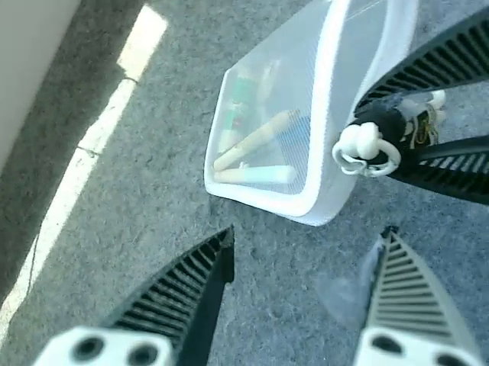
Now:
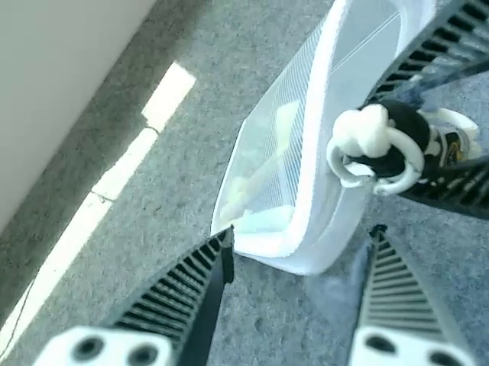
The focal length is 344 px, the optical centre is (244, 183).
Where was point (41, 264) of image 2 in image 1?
[42, 219]
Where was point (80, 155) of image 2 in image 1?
[59, 110]
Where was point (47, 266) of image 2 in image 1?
[49, 220]
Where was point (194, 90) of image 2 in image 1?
[170, 37]
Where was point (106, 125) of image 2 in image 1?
[81, 77]
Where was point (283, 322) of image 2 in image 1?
[275, 249]
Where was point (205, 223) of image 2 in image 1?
[197, 171]
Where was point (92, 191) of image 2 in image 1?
[79, 147]
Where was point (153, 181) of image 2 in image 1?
[140, 133]
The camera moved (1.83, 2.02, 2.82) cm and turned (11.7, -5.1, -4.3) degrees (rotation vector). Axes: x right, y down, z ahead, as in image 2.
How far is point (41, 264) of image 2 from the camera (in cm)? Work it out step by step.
Match in image 1: (42, 219)
Lens distortion: small
With the camera's turn undone = (42, 219) rotated by (-11.7, 5.1, 4.3) degrees = (70, 275)
Shift in x = 70 - 41 = 29 px
Pixels from centre = 70 - 244 = -174 px
Depth = (focal length * move right - pixels from centre * move ahead) / shift = (344 * 1.83 - (-174) * 2.82) / 29 = (629.52 - (-490.68)) / 29 = 1120.2 / 29 = 38.6 cm
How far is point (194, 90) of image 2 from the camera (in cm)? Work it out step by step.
Match in image 1: (170, 37)
Lens distortion: small
With the camera's turn undone = (170, 37) rotated by (-11.7, 5.1, 4.3) degrees = (213, 112)
Shift in y = 112 - 90 = 22 px
Pixels from centre = 112 - 183 = -71 px
Depth = (focal length * move down - pixels from centre * move ahead) / shift = (344 * 2.02 - (-71) * 2.82) / 22 = (694.88 - (-200.22)) / 22 = 895.1 / 22 = 40.7 cm
